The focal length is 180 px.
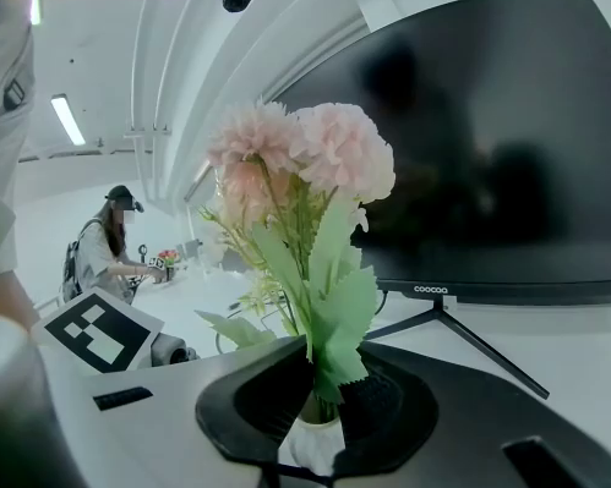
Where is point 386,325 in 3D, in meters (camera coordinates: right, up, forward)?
(0.147, -0.153, 0.306)

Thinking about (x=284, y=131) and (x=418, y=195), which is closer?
(x=284, y=131)

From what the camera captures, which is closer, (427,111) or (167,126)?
(427,111)

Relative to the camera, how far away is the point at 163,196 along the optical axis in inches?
114.41

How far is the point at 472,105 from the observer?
11.8cm

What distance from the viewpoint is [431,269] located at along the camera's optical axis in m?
0.20

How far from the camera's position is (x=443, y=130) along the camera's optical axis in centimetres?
14.7

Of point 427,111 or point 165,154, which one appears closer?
point 427,111

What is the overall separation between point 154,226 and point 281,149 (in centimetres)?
378.9

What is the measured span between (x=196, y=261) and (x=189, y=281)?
0.45m

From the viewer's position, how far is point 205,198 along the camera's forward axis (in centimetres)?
209.1

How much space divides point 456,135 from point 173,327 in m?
0.75

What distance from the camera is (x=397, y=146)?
18.7 centimetres

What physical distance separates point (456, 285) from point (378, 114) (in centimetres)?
23.3

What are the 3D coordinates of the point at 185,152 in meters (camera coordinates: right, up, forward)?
(-1.234, 0.924, 1.616)

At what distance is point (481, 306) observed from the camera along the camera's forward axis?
0.24 metres

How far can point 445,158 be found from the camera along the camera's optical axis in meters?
0.16

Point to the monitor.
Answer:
[505, 138]
